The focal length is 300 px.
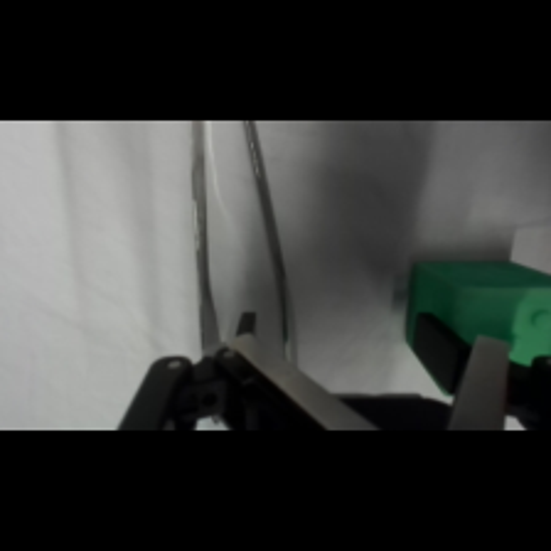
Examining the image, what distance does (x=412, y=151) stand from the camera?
0.163 m

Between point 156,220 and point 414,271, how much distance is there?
0.520 ft

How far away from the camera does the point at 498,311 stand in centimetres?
12.1

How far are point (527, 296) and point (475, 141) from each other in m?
0.089

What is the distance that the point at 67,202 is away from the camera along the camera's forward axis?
0.186 m

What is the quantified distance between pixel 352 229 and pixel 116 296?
160 mm

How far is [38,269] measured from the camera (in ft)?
0.655

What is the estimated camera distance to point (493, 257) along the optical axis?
0.173m

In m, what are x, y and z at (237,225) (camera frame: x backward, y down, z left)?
(-0.181, -0.033, 0.024)

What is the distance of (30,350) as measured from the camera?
21.7cm

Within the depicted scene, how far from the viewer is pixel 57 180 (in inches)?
7.22

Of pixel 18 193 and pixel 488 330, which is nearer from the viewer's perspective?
pixel 488 330

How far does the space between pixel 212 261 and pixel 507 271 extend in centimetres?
15.8

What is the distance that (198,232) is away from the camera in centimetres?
18.4

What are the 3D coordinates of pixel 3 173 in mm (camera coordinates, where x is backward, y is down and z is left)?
(-185, -66, 170)

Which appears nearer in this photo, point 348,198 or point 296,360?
point 348,198

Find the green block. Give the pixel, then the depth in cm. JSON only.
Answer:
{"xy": [483, 318], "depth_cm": 12.1}

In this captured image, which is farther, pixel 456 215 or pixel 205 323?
pixel 205 323
